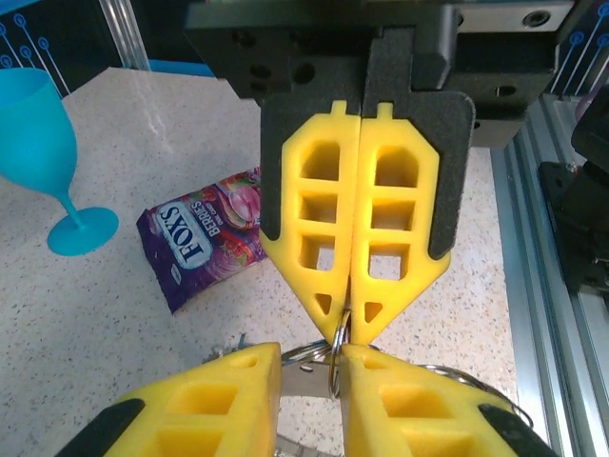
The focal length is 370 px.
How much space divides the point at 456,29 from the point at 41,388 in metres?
0.37

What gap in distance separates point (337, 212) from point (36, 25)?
2.350ft

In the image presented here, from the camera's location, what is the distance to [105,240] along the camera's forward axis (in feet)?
1.32

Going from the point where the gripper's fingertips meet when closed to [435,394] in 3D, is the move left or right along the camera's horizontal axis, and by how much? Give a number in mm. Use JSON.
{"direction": "right", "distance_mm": 23}

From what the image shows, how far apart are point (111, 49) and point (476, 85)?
2.650 ft

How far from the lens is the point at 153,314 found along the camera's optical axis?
13.30 inches

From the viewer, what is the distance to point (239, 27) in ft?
0.31

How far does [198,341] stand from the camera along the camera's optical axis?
31.9cm

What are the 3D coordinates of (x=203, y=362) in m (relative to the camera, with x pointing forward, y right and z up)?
(0.306, -0.084, -0.111)

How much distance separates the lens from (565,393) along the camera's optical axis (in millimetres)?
285

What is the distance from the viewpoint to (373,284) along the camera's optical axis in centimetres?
9.6

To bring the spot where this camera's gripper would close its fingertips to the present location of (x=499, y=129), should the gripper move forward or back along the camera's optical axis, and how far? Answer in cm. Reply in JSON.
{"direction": "forward", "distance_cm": 3.3}

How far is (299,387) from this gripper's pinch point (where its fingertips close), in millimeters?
24

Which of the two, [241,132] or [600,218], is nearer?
[600,218]

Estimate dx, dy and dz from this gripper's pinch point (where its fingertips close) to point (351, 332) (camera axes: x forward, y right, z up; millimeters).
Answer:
(7, 12, 6)

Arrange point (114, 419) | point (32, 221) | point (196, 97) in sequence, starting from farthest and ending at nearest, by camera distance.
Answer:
1. point (196, 97)
2. point (32, 221)
3. point (114, 419)

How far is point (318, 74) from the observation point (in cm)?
9.4

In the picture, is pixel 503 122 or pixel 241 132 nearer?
pixel 503 122

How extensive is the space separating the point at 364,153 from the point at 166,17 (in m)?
0.77

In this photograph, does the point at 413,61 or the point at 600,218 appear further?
the point at 600,218

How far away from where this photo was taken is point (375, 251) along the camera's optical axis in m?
0.10

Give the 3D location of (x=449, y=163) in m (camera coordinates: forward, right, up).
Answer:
(0.087, 0.034, 0.015)

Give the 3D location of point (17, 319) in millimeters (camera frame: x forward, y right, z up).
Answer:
(337, -264, -84)

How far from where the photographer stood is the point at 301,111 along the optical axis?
0.306 ft

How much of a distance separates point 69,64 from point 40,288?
18.62 inches

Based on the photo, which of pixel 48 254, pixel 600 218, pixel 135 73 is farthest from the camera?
pixel 135 73

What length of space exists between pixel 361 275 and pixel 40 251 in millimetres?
422
